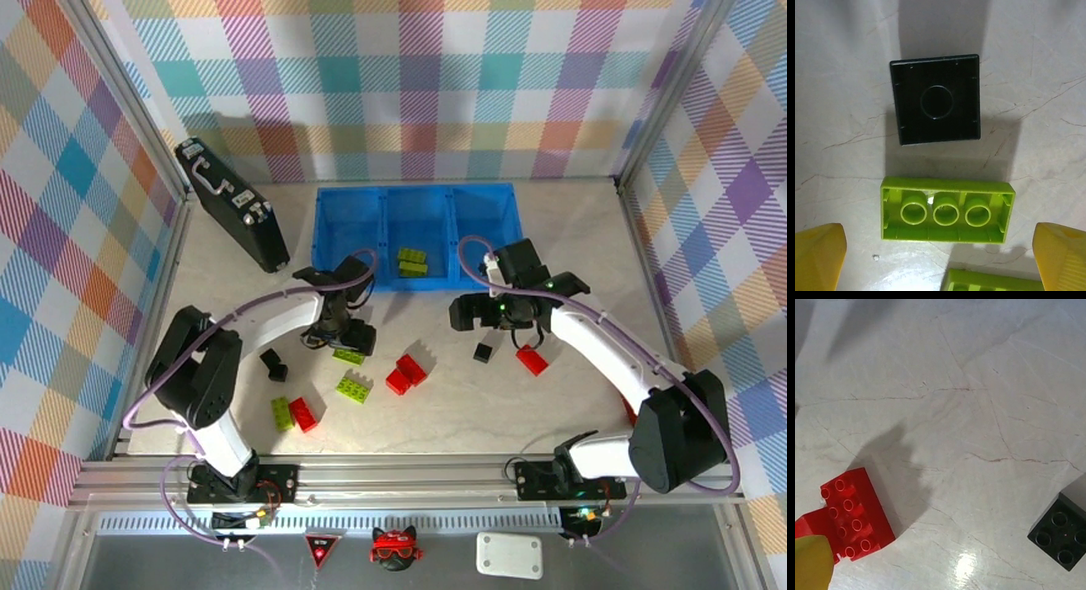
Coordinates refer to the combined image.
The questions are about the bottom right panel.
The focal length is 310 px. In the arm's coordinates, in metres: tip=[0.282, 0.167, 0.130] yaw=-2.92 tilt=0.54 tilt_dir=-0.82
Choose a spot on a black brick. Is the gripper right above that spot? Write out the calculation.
Black brick: at (1066, 531)
Going straight down, the gripper lands at: (1033, 486)
Error right in the image ≈ 0.022 m
Error up in the image ≈ -0.022 m
Image right, in the arm's axes = (cos(yaw), sin(yaw)) = (cos(-2.92), sin(-2.92)) = (-0.976, -0.220)
Image up, in the arm's axes = (-sin(yaw), cos(yaw)) = (0.220, -0.976)
Move = error right × image right + error up × image up = 0.022 × (-0.976, -0.220) + (-0.022) × (0.220, -0.976) = (-0.026, 0.017) m
Goal = tip + move = (0.282, 0.167) + (-0.026, 0.017) = (0.256, 0.184) m
Distance to move = √((-0.026)² + 0.017²) = 0.031 m
Lined up (within 0.02 m)? 0.031 ≥ 0.02, so no
